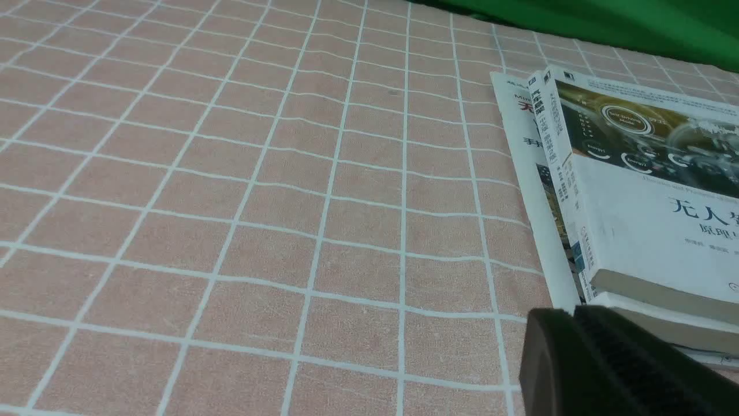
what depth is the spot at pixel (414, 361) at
About 10in
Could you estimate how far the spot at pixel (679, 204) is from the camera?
About 13in
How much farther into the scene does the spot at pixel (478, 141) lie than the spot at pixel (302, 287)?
About 6in
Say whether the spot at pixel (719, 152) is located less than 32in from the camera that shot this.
Yes
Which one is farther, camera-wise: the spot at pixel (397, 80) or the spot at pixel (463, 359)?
The spot at pixel (397, 80)
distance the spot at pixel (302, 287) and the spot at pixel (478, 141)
About 8in
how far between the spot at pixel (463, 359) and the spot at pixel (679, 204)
About 7in
